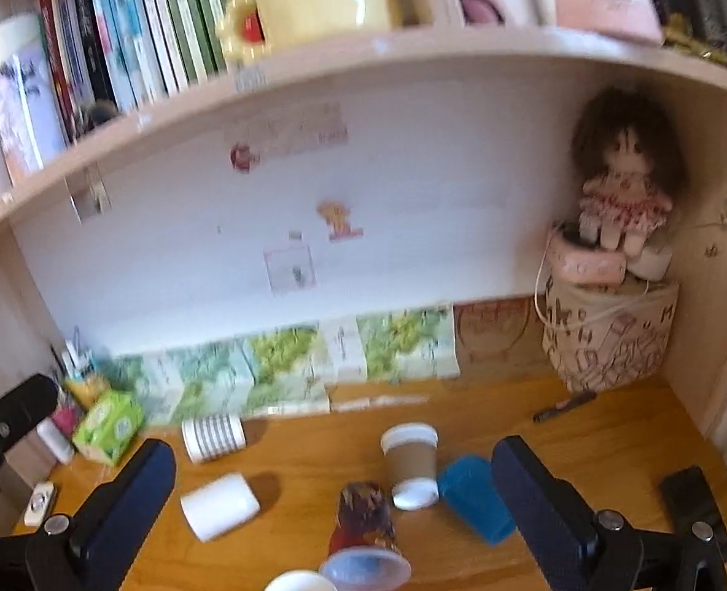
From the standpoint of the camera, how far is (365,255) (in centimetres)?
55.7

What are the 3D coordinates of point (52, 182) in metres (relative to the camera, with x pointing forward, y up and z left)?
(0.200, 0.091, 0.225)

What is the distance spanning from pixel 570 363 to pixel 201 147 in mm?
616

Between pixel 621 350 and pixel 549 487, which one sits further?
pixel 621 350

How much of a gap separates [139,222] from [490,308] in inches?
23.00

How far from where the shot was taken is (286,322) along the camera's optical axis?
61.4 centimetres

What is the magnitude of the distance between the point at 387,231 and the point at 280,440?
348 millimetres

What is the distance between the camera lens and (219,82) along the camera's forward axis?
0.596 feet

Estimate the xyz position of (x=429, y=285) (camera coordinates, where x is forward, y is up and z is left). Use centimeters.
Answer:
(57.9, 1.5, -10.2)

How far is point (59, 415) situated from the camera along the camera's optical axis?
1.711 feet

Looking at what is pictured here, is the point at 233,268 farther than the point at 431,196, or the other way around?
the point at 233,268

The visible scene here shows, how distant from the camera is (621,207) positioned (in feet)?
1.32

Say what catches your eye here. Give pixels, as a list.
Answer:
- black phone [694,502]

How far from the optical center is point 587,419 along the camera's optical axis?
45.3 centimetres

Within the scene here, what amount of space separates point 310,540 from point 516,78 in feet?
2.12

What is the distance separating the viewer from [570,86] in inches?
16.65

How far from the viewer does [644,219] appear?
38.1cm

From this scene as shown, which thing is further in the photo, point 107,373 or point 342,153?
point 107,373
